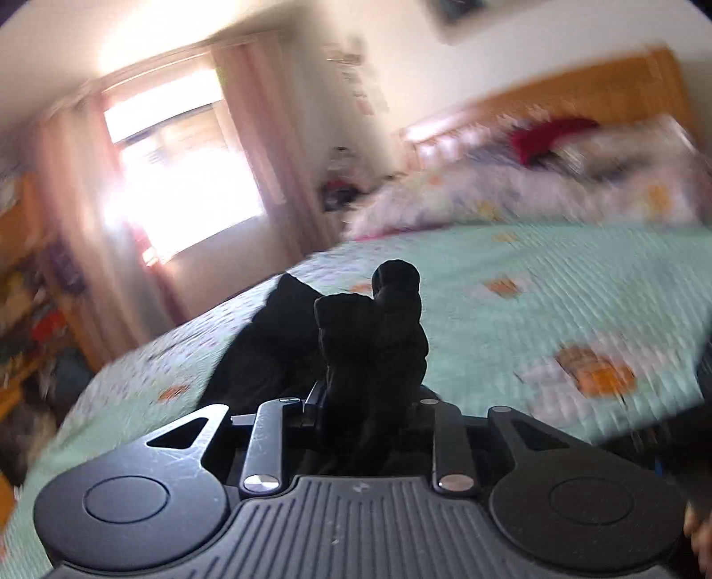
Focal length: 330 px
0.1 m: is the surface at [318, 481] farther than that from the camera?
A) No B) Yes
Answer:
A
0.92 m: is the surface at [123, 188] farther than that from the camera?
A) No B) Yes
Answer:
B
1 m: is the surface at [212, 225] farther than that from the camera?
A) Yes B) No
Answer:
A
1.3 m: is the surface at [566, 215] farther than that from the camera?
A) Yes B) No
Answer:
B
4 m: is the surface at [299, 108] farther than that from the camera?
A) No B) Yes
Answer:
A
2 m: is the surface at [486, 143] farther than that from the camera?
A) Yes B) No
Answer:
B
